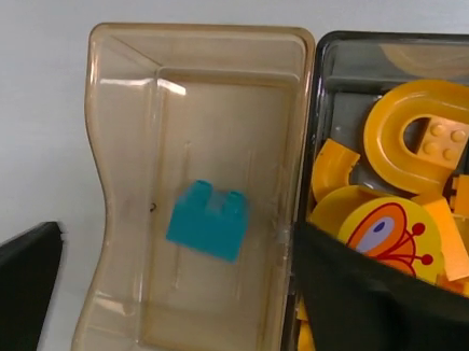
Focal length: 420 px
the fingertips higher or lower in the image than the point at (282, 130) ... lower
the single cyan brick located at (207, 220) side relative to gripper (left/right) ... right
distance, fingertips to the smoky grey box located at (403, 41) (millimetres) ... 95
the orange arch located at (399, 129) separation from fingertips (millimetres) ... 107
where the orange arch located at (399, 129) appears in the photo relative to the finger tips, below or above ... above
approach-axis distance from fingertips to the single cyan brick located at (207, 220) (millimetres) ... 25
